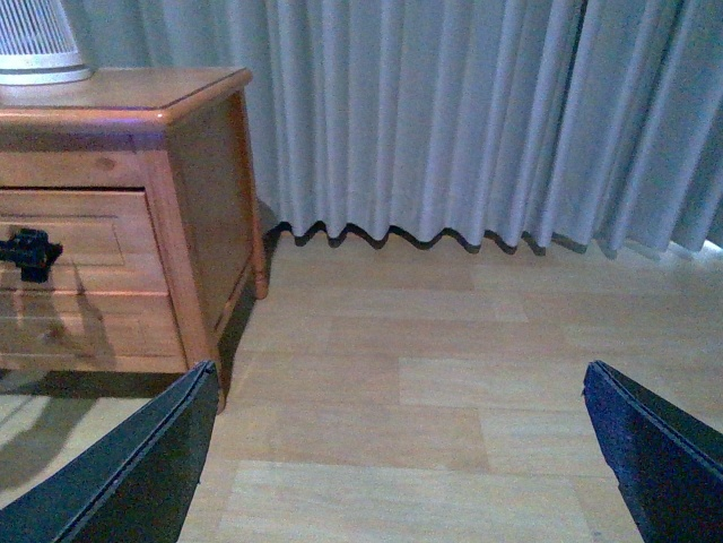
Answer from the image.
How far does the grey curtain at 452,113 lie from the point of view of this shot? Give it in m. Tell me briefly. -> Relative to the camera, the grey curtain at 452,113 sits at a depth of 1.057 m.
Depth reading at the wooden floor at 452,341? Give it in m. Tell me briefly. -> In this image, the depth of the wooden floor at 452,341 is roughly 0.941 m.
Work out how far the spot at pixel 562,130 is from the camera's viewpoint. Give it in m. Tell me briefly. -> The camera is separated from the spot at pixel 562,130 by 1.033 m.
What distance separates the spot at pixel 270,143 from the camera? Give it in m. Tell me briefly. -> Looking through the camera, the spot at pixel 270,143 is about 1.099 m away.
